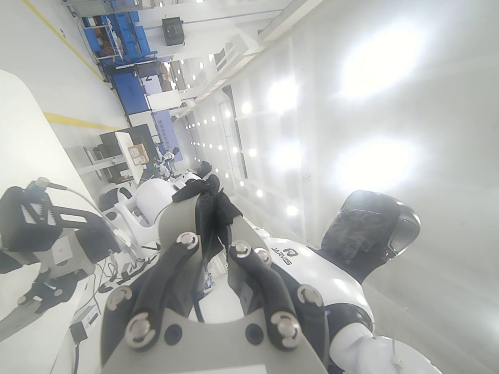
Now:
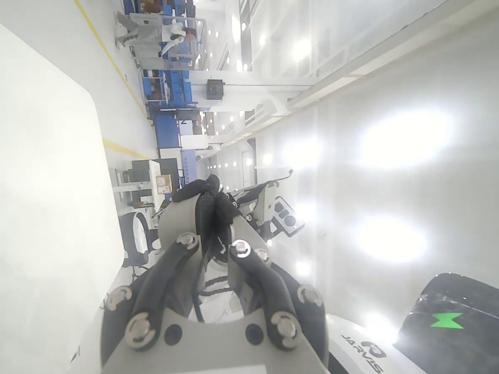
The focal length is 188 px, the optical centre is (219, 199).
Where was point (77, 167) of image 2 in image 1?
[31, 157]
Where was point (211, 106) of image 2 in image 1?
[174, 54]
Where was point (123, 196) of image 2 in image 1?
[101, 173]
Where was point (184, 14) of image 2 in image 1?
out of view
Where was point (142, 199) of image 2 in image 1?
[122, 173]
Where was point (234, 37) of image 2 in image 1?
out of view
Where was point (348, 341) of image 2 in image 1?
[278, 253]
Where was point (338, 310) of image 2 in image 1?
[324, 239]
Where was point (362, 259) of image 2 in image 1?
[342, 192]
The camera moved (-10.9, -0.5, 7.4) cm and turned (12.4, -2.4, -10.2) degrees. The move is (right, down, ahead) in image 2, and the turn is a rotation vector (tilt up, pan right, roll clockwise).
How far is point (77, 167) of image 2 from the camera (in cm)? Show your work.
Match in image 1: (31, 157)
Lens distortion: small
With the camera's turn undone = (31, 157) rotated by (-12.4, 2.4, 10.2) degrees = (59, 170)
Disparity in x = 59 - 77 = -18 px
Pixels from centre = 59 - 219 = -160 px
Depth = (focal length * move right - pixels from centre * move ahead) / disparity = (188 * (-10.9) - (-160) * 7.4) / (-18) = (-2049.2 - (-1184)) / (-18) = -865.2 / (-18) = 48.1 cm
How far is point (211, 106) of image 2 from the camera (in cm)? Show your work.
Match in image 1: (174, 54)
Lens distortion: small
With the camera's turn undone = (174, 54) rotated by (-12.4, 2.4, 10.2) degrees = (207, 107)
Disparity in x = 207 - 211 = -4 px, too small to triangulate
Depth by eye ~ 514.5 cm
